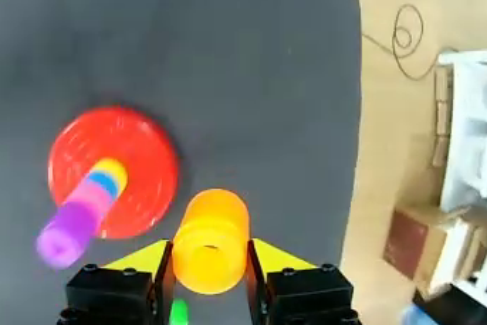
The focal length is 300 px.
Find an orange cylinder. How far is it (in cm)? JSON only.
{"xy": [213, 233], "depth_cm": 10.6}
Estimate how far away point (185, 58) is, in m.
0.367
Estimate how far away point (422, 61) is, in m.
1.196
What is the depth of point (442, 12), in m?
1.174
